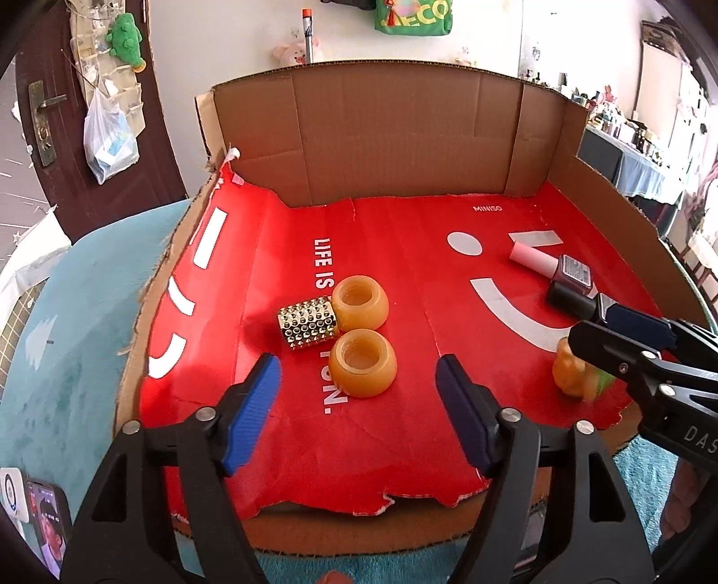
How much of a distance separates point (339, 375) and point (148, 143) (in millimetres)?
1259

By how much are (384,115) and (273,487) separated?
0.270 meters

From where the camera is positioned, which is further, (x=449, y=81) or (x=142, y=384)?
(x=449, y=81)

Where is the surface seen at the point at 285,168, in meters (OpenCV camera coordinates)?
(-0.065, -0.108, 0.230)

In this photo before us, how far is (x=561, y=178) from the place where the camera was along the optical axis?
0.236 meters

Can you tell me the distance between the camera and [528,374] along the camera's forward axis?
0.458 feet

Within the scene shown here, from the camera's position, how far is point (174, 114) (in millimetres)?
886

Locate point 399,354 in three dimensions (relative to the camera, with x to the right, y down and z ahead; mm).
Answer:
(24, 38, 154)

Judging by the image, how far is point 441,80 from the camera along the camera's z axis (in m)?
0.180

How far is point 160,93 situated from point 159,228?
3.819 feet

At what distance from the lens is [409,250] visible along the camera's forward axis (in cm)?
21.3

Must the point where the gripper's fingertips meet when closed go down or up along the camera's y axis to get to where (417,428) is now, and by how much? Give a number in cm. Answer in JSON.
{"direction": "down", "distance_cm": 3.7}

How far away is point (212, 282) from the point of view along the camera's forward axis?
0.514 feet

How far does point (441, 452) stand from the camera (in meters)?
0.115

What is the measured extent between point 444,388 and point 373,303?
0.222 feet

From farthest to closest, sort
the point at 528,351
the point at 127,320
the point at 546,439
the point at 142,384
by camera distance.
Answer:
1. the point at 127,320
2. the point at 528,351
3. the point at 142,384
4. the point at 546,439

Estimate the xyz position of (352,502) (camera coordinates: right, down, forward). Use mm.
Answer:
(-2, 89, 89)

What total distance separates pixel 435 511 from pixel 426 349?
9.1cm

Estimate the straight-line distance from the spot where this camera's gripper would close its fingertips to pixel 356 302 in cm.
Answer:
4.4

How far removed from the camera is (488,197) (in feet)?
0.886

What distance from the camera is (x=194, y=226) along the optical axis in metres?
0.151

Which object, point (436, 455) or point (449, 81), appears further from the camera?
point (449, 81)

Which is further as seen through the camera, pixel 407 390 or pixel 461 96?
pixel 461 96

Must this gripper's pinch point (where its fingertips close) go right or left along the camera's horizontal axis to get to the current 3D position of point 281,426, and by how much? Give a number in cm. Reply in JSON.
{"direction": "left", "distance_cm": 3.9}

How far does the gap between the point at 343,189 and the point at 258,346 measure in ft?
0.563

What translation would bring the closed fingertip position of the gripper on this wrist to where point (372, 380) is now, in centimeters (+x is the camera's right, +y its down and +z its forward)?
(0.8, 1.1, 0.1)

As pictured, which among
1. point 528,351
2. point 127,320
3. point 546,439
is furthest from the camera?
point 127,320
